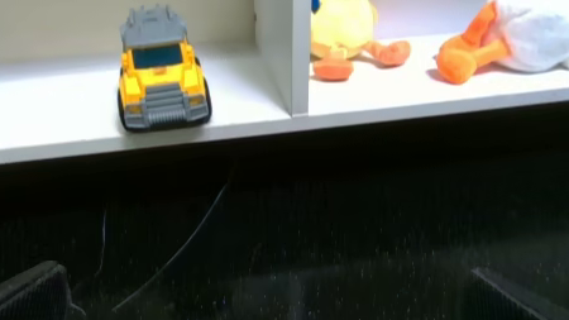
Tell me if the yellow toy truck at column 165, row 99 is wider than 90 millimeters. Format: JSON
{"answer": false}
